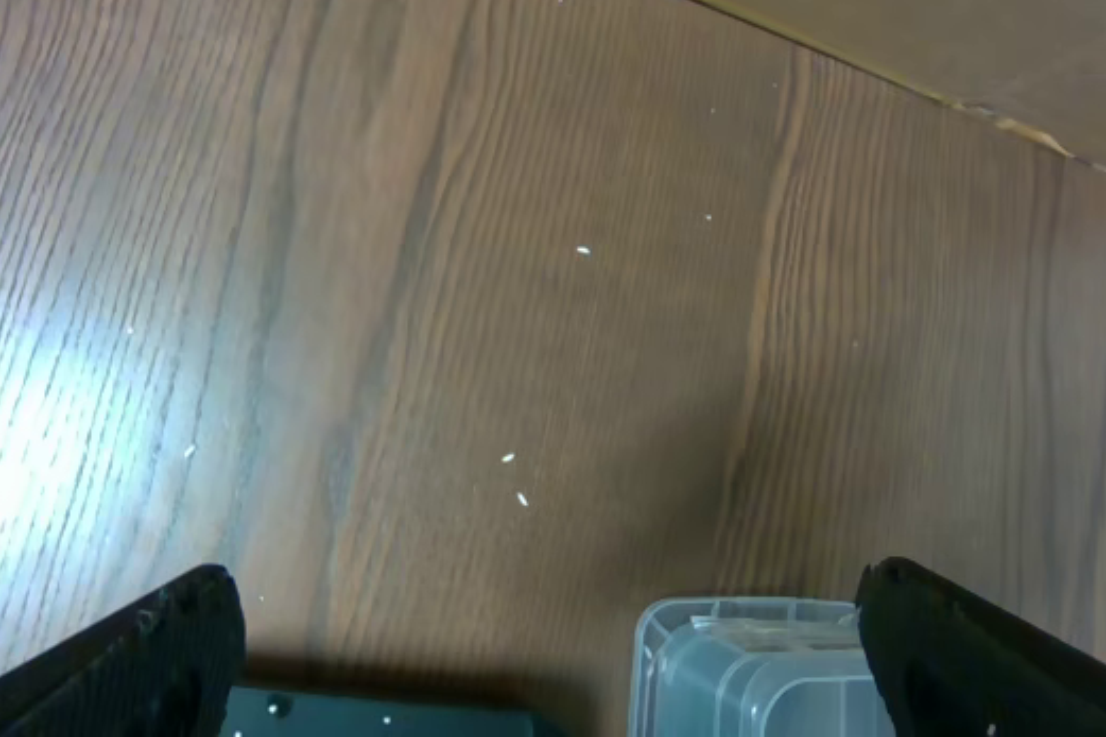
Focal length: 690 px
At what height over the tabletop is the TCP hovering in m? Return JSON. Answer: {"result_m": 0.235}
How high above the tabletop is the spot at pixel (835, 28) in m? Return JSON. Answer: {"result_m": 0.021}
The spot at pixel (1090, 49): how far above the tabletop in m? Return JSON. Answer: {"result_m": 0.075}
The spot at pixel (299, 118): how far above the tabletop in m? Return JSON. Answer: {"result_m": 0.000}
